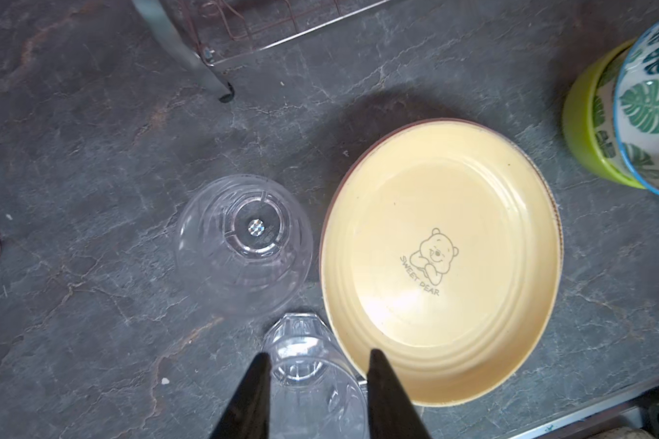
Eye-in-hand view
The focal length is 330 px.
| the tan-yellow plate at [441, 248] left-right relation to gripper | right |
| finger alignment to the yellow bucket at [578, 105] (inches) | 8.4 to the right, 0.8 up |
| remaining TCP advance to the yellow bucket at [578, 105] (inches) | 7.8 |
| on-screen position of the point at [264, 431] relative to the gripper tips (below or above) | below |
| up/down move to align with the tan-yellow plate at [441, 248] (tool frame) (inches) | 3.2 down |
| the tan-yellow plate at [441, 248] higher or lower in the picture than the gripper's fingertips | higher |
